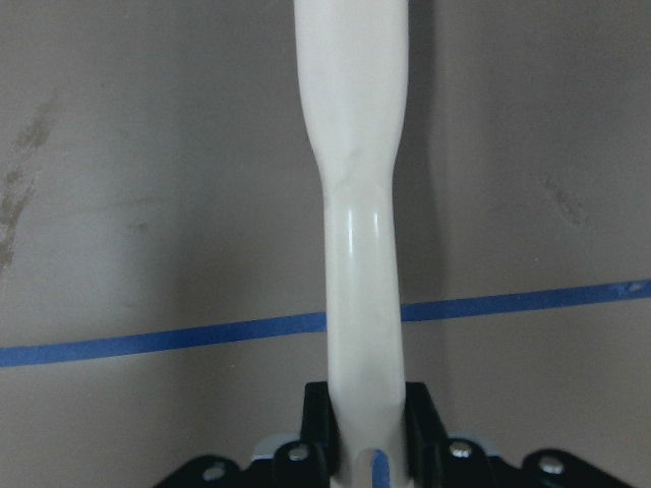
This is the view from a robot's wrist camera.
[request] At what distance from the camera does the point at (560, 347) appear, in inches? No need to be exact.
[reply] About 10 inches
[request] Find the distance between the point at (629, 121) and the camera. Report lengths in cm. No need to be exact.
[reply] About 23 centimetres
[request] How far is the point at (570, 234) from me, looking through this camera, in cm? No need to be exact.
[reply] About 24 centimetres
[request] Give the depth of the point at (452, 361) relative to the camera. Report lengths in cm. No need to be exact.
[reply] About 25 centimetres
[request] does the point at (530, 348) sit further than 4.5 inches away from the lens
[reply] Yes
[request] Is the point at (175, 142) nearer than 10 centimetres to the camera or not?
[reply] No
